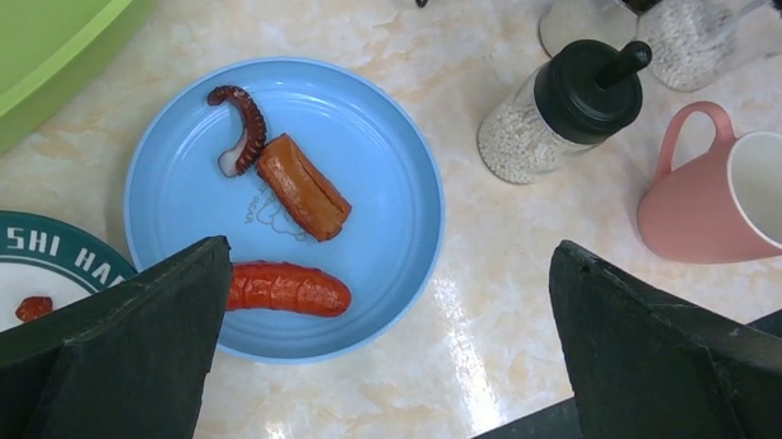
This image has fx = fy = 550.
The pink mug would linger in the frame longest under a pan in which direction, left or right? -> Right.
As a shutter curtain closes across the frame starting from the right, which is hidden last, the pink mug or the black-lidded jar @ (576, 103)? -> The black-lidded jar.
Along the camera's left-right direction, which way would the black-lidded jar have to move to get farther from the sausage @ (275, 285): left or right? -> Right.
